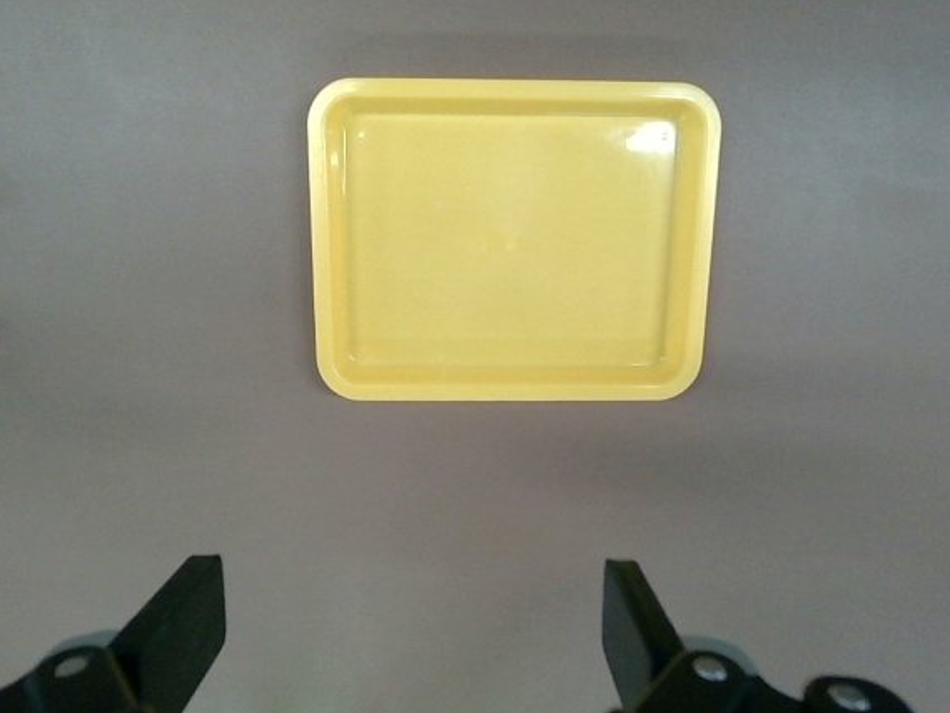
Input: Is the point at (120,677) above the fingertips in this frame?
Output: No.
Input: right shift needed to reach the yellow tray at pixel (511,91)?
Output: Yes.
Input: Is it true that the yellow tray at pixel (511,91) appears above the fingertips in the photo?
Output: Yes.
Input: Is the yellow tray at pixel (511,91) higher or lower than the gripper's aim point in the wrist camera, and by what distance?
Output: Up 213mm.
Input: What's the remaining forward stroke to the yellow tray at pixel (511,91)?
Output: 371mm.
